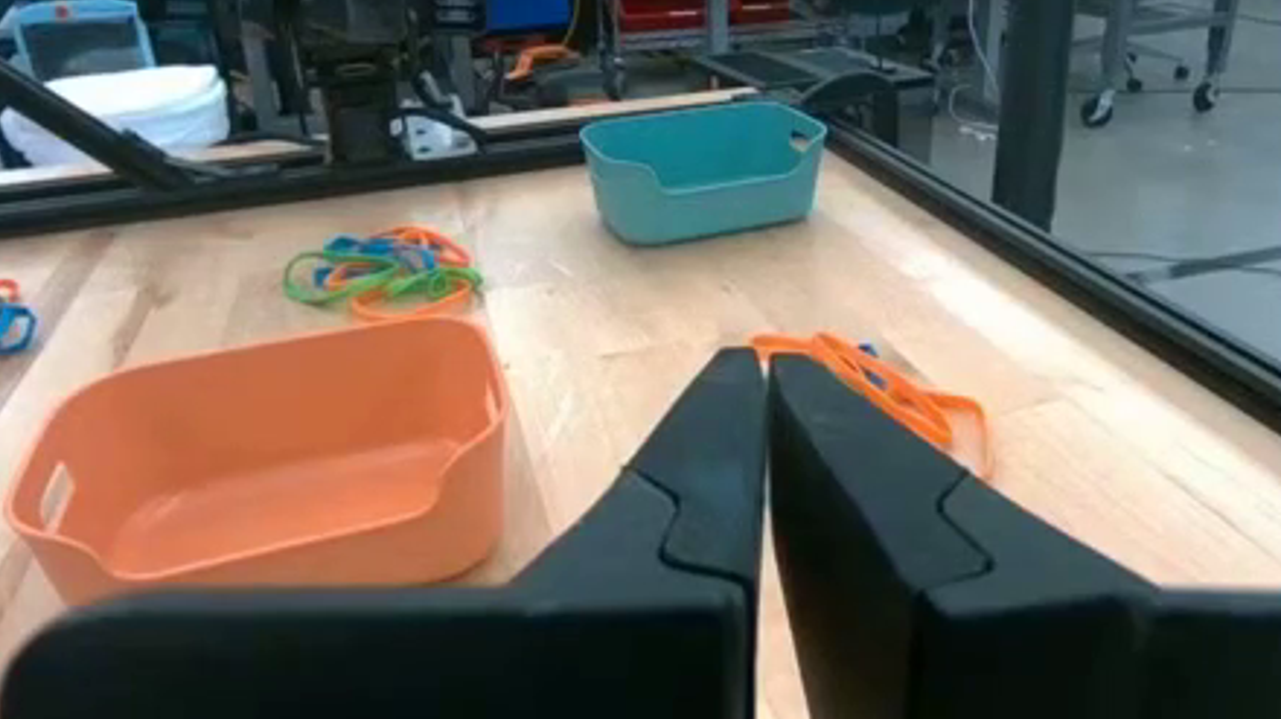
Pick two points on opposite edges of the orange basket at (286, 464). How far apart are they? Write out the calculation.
True size ≈ 15.6 cm
Edges: (19, 472), (502, 446)
Size in the image = √((502 - 19)² + (472 - 446)²) = 484 px
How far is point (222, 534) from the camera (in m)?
0.355
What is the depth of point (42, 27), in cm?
255.6
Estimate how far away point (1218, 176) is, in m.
3.024
